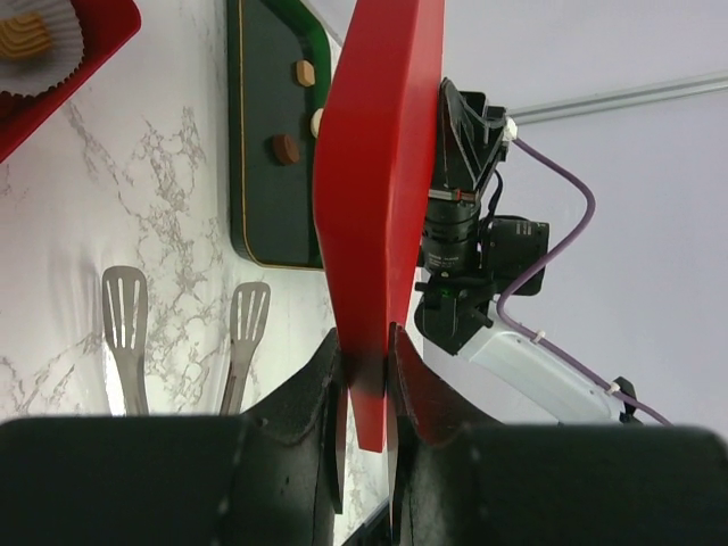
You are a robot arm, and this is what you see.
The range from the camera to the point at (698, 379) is eighty centimetres.
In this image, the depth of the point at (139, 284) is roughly thirty-two centimetres.
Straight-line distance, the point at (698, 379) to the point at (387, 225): ninety-five centimetres.
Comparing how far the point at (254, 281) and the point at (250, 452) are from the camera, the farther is the point at (254, 281).
